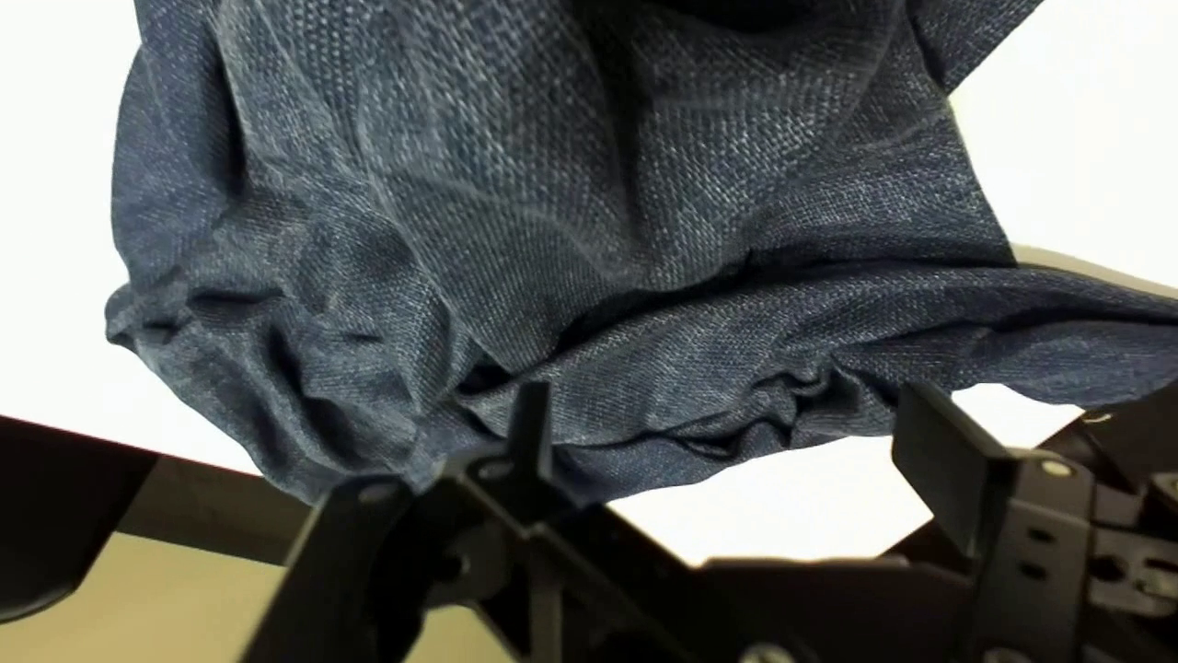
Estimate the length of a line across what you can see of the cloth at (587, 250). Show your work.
True size ≈ 55.7 cm
Opposite edges: (119, 250), (1010, 250)
Apparent size = 1010 - 119 = 891 px
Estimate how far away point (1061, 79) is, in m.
0.322
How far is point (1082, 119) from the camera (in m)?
0.335
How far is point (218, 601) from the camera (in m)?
2.163
